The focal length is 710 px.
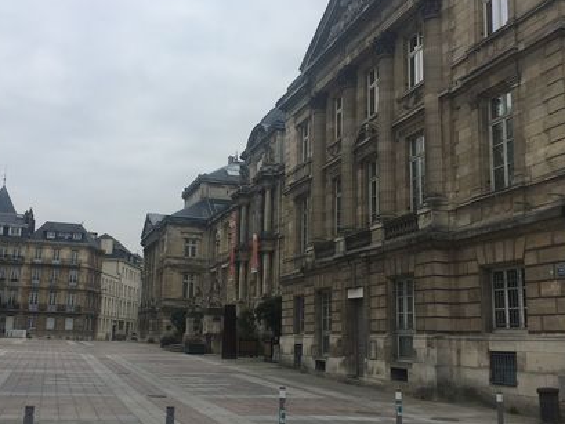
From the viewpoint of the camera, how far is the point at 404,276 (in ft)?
75.9

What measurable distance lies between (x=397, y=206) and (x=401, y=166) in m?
1.39

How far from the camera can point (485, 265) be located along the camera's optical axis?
766 inches

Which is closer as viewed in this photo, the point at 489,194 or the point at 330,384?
the point at 489,194

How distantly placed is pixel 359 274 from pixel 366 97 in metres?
7.06

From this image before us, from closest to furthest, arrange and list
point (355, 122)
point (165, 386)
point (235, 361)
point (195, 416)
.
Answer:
point (195, 416), point (165, 386), point (355, 122), point (235, 361)

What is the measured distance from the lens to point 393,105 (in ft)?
82.9

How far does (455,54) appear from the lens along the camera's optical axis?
21.8 metres

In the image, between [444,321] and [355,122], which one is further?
[355,122]

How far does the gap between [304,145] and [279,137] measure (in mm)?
16979

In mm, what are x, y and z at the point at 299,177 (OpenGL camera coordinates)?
(812, 1714, -35260)

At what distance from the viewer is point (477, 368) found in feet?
63.3

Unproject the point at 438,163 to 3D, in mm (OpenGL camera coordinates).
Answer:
(4729, 1472, -21834)

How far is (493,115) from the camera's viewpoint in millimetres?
20183

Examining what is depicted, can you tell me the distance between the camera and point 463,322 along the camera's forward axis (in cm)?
2030

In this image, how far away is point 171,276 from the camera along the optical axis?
7904 cm

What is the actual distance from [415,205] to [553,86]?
7.84 metres

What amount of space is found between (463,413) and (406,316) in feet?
19.7

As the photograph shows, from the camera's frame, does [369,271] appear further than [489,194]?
Yes

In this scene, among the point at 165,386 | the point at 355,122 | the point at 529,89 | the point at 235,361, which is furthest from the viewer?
the point at 235,361

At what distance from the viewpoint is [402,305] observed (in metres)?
23.6

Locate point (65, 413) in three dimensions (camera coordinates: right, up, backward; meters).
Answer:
(-4.39, -4.08, -14.24)

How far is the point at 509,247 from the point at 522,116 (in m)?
3.35
